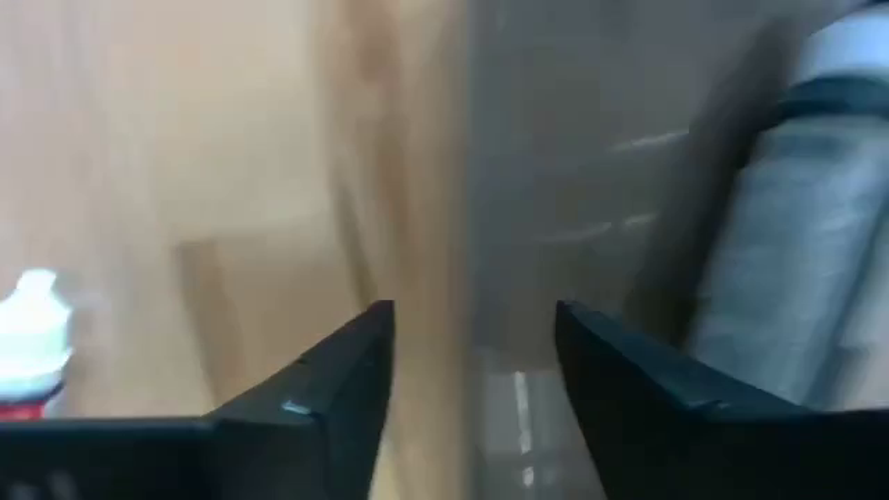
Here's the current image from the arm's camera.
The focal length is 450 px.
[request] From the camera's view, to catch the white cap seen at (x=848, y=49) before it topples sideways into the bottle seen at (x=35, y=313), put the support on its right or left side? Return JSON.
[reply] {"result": "left"}
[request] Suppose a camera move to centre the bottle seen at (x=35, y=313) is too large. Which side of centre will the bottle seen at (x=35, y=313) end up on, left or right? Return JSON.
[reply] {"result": "right"}
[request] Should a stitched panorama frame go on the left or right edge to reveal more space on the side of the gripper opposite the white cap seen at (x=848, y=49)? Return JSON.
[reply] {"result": "left"}
